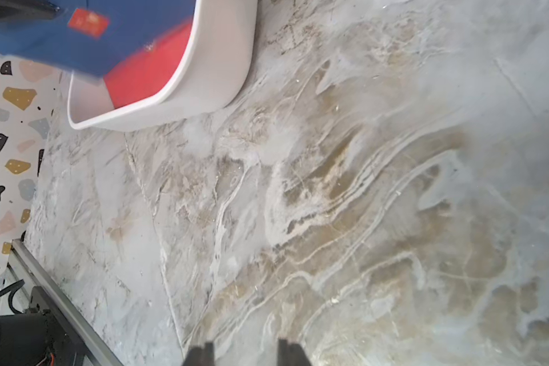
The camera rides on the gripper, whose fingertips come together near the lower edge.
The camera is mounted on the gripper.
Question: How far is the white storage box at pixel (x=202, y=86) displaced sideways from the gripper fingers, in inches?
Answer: Should be 1.3 inches to the left.

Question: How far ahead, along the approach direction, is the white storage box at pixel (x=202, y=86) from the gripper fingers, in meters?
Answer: It's 0.198 meters.

